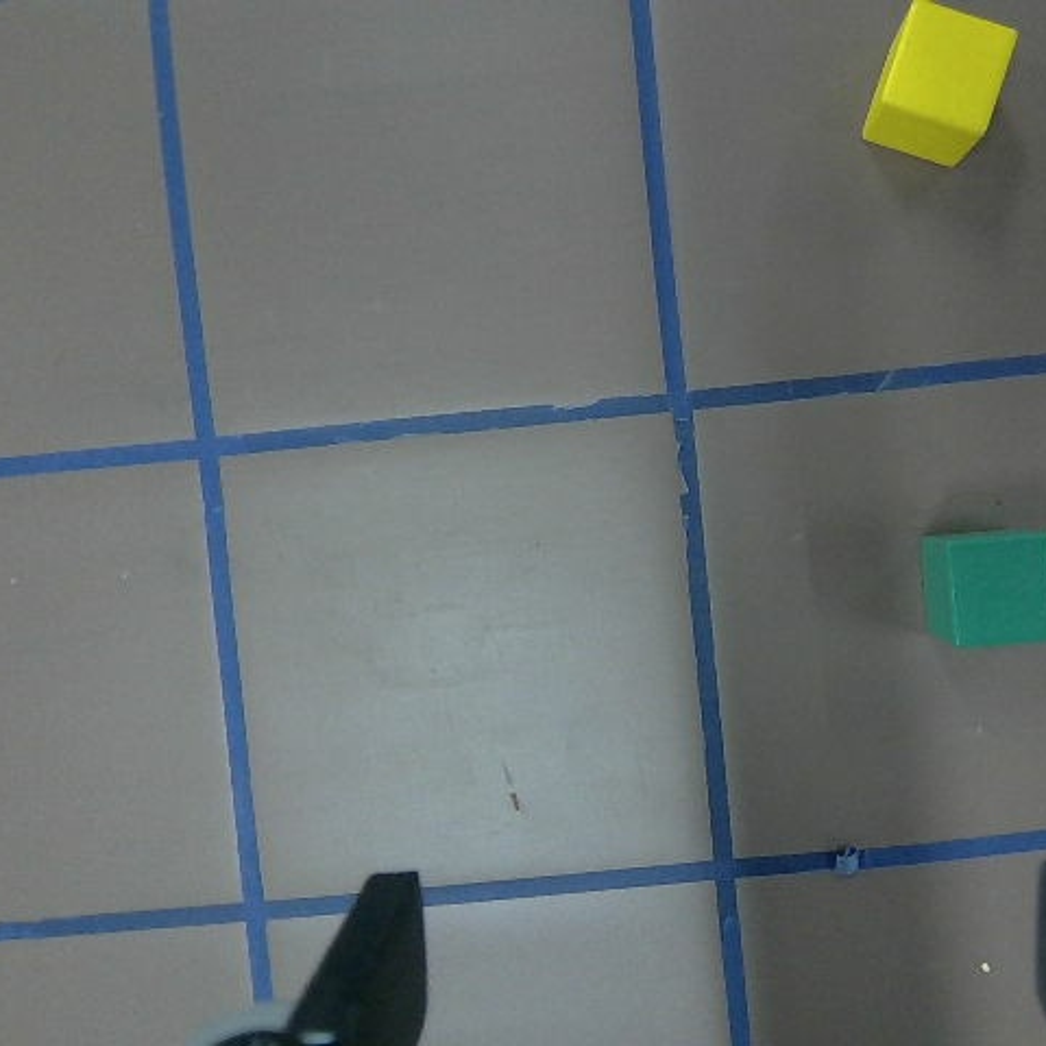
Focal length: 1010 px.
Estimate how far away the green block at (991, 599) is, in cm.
45.6
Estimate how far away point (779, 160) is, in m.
0.50
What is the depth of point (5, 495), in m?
0.51
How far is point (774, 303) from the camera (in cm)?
50.2
